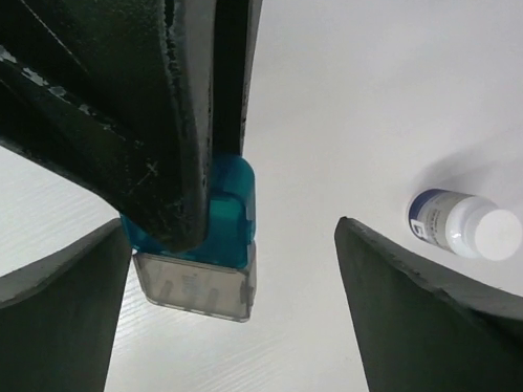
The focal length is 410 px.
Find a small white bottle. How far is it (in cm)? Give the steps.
Position in the image: (460, 223)
Opposite edges: (410, 206), (520, 243)
Size in the image = sqrt((520 - 410)**2 + (243 - 206)**2) = 116 px
Real size ~ 9.0 cm
Depth = focal length * real size / size in the image = 410 * 9.0 / 116 = 31.8 cm
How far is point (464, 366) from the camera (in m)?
0.07
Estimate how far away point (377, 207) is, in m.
0.37
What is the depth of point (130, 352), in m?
0.36
